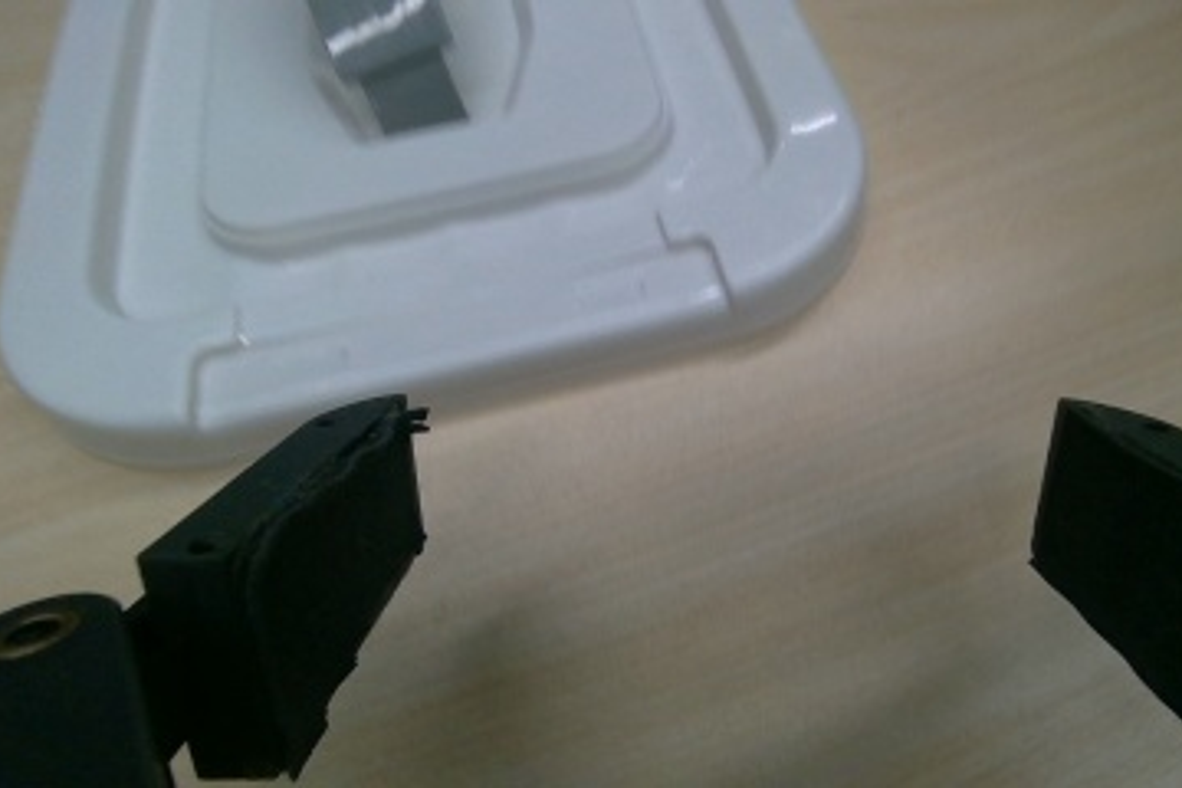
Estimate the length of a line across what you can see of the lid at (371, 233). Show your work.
True span ≈ 17.0 cm
Edges: (14, 233), (855, 233)
Apparent span = 855 - 14 = 841 px
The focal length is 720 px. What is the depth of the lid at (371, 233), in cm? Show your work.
Depth = focal length * true span / apparent span = 720 * 17.0 / 841 = 14.6 cm
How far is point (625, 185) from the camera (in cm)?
14.9
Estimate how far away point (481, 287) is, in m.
0.135
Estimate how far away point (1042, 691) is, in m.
0.105
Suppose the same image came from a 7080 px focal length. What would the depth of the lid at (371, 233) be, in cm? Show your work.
Depth = focal length * true span / apparent span = 7080 * 17.0 / 841 = 143.1 cm
